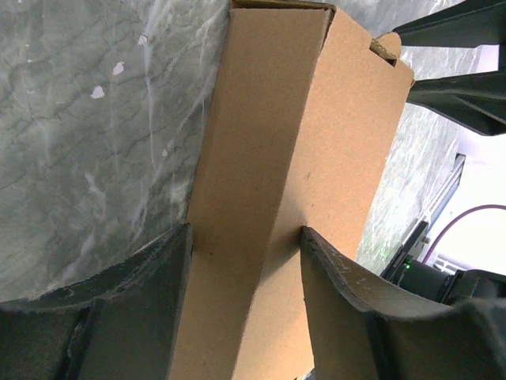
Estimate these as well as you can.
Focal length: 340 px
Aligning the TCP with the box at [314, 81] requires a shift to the right.
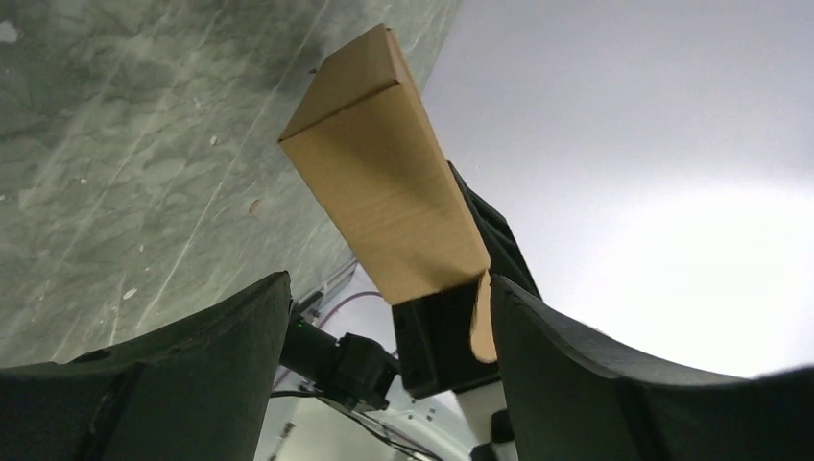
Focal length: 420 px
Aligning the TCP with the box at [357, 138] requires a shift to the left.
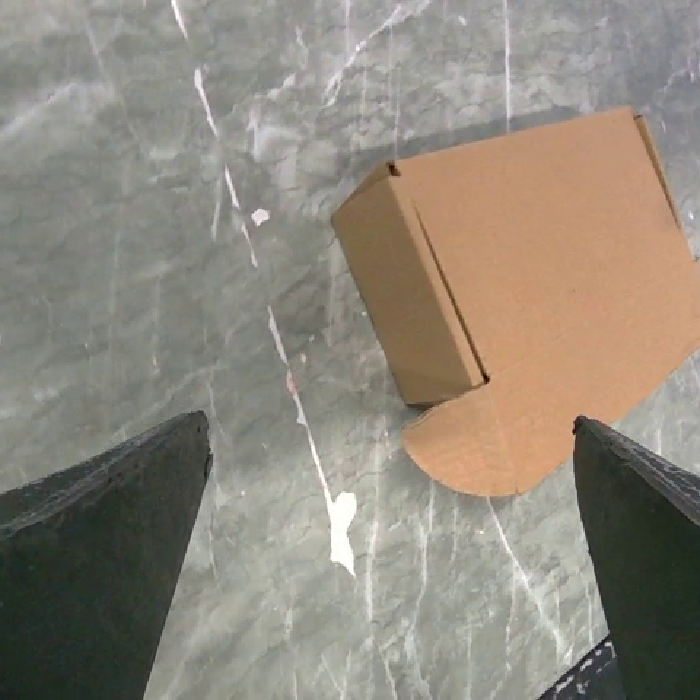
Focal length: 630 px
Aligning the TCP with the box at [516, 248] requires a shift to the right.
